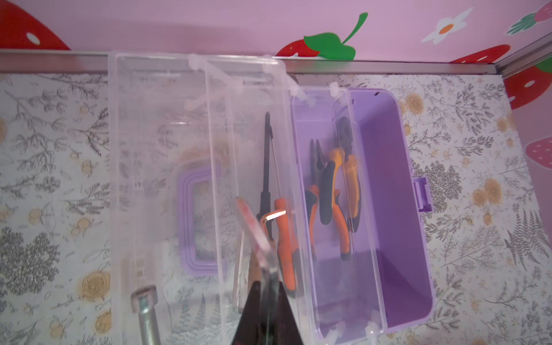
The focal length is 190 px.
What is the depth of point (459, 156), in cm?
36.4
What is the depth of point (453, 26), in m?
0.32
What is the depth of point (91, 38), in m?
0.25
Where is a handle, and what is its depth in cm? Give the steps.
Location: (336, 155)
Edge pixels: (321, 222), (336, 148)
Size in the image = sqrt((336 - 321)**2 + (222 - 148)**2) = 76 px
Physical size ~ 10.6 cm
Distance = focal length * physical size / size in the image = 190 * 10.6 / 76 = 26.5 cm
